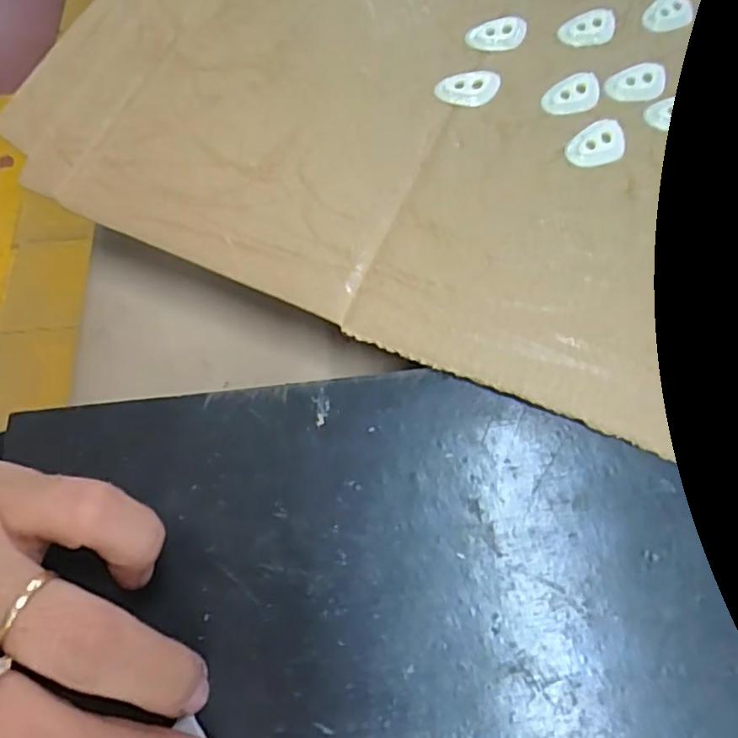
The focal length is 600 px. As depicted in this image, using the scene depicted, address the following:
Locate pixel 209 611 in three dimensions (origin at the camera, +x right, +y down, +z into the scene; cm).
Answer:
(-4.6, 7.0, 17.3)

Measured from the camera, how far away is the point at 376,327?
20.2 cm

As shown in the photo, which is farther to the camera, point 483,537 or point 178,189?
point 178,189

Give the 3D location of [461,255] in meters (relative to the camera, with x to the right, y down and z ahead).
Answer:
(0.033, -0.040, 0.212)

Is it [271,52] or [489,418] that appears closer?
[489,418]

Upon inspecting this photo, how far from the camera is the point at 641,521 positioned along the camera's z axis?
17.7 cm

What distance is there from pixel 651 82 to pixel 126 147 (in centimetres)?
20.7

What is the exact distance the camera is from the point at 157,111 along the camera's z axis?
231 millimetres

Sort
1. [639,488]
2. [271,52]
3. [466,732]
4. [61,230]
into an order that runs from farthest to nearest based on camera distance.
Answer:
[61,230] > [271,52] > [639,488] > [466,732]

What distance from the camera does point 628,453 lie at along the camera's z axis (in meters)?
0.18

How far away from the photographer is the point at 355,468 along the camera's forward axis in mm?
188

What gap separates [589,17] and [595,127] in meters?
0.06

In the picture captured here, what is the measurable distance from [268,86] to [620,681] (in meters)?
0.24

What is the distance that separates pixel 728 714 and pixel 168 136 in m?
0.26

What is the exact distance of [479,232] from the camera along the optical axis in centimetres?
21.6

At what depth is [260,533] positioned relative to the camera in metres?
0.18

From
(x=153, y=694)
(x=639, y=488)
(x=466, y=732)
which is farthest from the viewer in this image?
(x=639, y=488)

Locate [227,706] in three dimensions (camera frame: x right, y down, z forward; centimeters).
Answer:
(-3.8, 9.2, 16.3)

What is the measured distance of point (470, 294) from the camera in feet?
0.68

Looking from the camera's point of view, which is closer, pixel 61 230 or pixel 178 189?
pixel 178 189

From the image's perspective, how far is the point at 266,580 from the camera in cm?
17.5

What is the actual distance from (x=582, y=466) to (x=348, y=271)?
0.10 m

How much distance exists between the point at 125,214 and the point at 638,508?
200 mm
